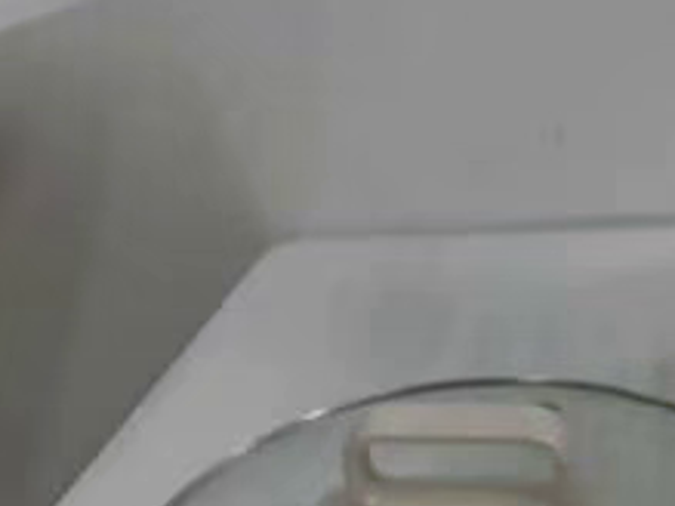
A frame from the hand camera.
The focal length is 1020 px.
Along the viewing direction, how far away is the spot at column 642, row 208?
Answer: About 691 millimetres
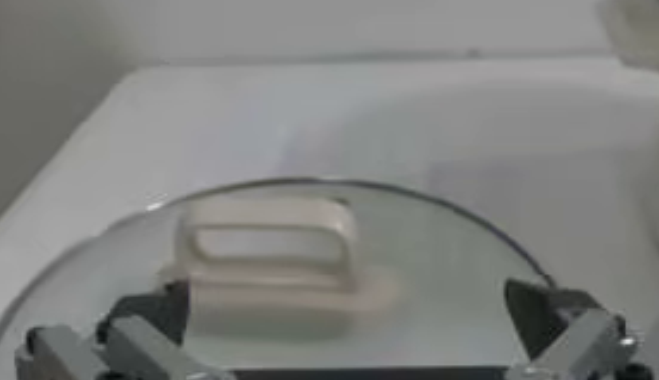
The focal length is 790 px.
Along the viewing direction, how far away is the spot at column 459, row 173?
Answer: About 521 millimetres
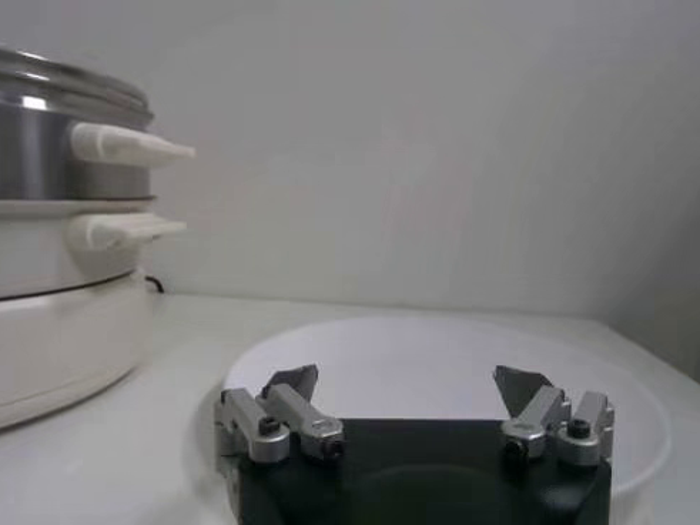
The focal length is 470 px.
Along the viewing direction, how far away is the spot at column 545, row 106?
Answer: About 610 millimetres
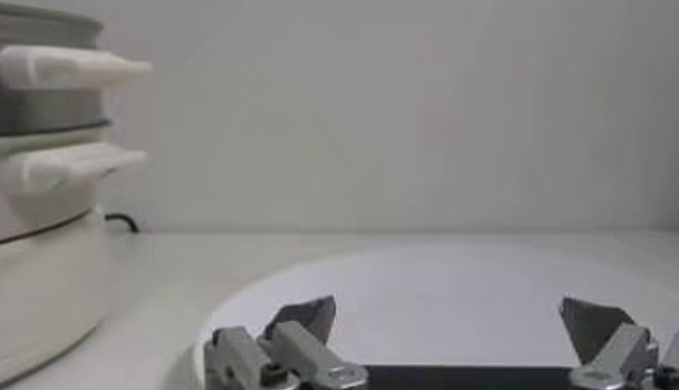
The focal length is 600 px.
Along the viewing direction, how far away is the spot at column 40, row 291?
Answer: About 389 millimetres
